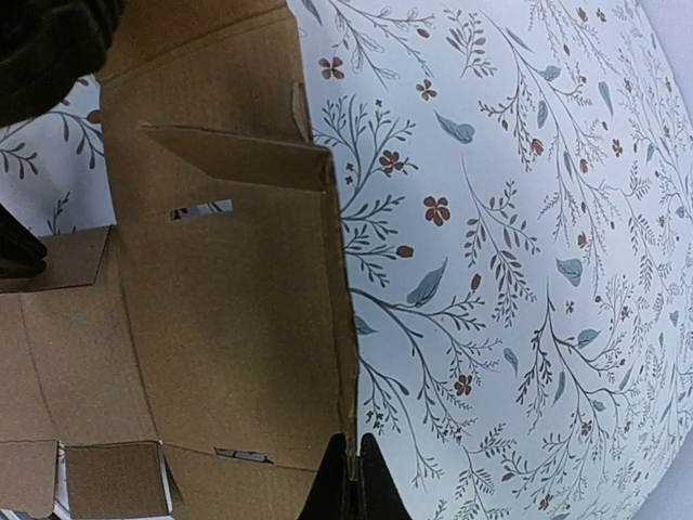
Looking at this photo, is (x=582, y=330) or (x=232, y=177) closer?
(x=232, y=177)

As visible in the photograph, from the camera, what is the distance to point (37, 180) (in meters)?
0.131

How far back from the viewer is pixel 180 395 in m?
0.146

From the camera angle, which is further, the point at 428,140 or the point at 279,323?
the point at 428,140

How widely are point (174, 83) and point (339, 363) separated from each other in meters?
0.130

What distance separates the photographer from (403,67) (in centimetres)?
18.5

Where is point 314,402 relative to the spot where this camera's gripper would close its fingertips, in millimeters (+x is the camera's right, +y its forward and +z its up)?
(-14, 41, -3)

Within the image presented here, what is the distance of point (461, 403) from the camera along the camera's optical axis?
0.677ft

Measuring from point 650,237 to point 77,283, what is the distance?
1.380 ft

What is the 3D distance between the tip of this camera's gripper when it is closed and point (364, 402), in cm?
9.7

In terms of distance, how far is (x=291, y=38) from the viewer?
11.9 cm

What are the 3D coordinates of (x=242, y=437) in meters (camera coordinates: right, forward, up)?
(-0.046, 0.142, -0.077)

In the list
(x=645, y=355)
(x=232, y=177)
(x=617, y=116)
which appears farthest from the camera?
(x=645, y=355)

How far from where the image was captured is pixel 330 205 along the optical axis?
12.2cm

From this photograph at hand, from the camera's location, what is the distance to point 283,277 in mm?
132

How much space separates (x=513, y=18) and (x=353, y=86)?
14.7 cm

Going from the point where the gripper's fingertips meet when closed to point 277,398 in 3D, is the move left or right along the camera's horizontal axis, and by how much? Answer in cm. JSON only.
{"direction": "left", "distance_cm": 2.9}

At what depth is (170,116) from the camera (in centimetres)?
13.3

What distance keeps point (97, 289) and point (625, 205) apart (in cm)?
37.3

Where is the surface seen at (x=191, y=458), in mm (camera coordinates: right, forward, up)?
(-75, 148, -96)

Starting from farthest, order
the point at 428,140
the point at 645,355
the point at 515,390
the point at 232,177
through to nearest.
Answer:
the point at 645,355 → the point at 515,390 → the point at 428,140 → the point at 232,177

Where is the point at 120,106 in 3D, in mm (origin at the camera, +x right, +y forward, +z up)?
(-103, 136, 69)

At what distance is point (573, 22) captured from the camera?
0.231 m

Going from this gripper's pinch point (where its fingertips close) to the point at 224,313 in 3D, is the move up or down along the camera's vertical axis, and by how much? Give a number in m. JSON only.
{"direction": "up", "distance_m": 0.031}

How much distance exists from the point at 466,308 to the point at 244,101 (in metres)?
0.157

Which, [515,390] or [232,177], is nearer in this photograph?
[232,177]

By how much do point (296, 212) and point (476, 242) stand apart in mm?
118
